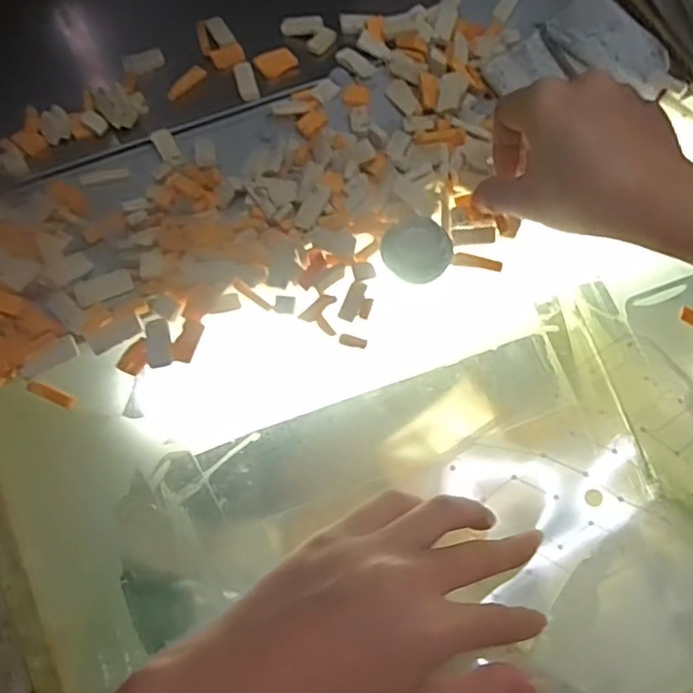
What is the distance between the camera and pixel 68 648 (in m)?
0.27

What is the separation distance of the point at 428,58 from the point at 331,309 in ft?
0.59

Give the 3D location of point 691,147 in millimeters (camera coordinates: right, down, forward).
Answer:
(218, -124, 390)

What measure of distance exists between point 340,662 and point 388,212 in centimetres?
24.2

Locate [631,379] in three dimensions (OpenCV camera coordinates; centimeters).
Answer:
(15.0, 1.7, 31.2)

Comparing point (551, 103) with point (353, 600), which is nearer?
point (353, 600)

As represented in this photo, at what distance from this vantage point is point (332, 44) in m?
0.43

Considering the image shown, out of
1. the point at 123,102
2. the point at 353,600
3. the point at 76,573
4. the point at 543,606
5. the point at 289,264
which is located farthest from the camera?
the point at 123,102

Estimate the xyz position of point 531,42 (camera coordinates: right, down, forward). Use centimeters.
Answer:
(12.1, -19.2, 42.1)

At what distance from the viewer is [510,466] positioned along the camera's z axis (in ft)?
0.96

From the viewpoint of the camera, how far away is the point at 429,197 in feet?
1.19

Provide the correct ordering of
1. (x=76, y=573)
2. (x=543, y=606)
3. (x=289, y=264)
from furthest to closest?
(x=289, y=264) → (x=76, y=573) → (x=543, y=606)

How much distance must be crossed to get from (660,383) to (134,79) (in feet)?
1.17

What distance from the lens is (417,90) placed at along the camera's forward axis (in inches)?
16.02

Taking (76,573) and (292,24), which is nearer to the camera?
(76,573)

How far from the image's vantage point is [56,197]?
1.258 ft

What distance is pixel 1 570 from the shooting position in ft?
0.96

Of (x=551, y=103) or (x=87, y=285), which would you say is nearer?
(x=551, y=103)

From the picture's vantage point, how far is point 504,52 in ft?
1.35

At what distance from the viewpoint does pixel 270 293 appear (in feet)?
1.12

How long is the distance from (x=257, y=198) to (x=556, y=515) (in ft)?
0.77

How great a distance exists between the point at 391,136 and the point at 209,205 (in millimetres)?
116

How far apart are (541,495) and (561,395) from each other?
0.194 ft
